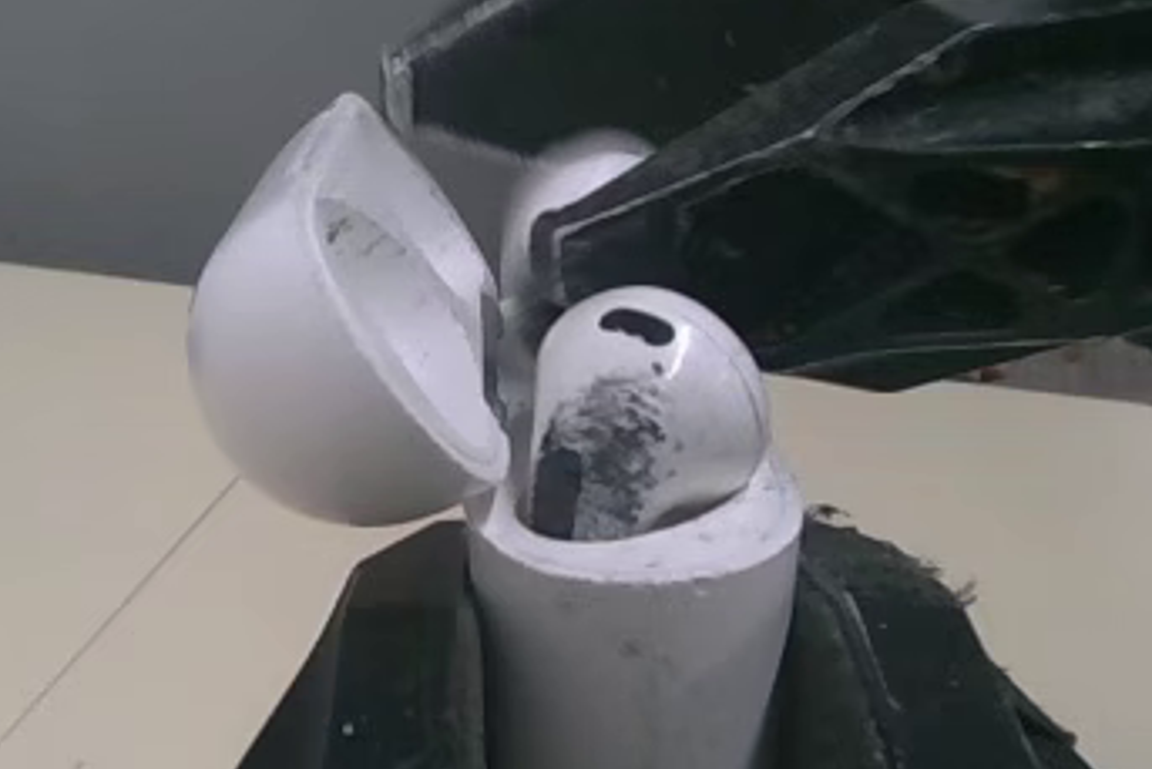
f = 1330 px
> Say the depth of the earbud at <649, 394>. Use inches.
about 2.9 inches
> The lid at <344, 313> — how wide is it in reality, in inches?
about 0.8 inches
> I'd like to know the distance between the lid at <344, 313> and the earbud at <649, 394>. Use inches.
about 0.7 inches
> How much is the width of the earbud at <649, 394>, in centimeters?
about 1.3 centimeters
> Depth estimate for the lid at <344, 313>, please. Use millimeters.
about 75 millimeters
